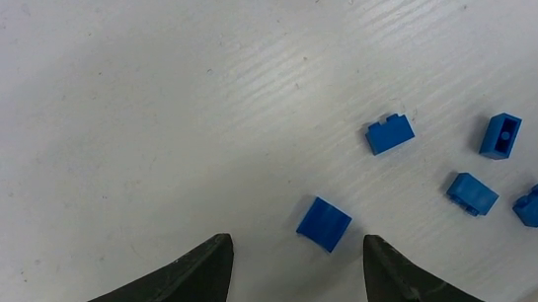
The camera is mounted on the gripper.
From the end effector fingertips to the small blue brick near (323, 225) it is 10 millimeters.
